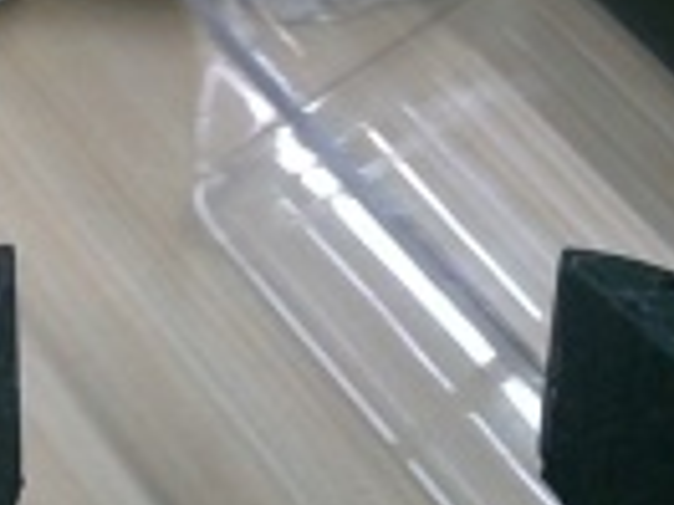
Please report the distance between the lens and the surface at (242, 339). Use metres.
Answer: 0.216 m.
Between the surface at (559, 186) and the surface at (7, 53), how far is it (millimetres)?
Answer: 120 mm.
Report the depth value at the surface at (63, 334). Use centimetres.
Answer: 21.1 cm.
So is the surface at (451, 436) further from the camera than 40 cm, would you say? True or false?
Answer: False.
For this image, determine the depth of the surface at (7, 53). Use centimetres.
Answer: 23.4 cm.
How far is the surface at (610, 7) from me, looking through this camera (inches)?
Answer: 9.8 in.
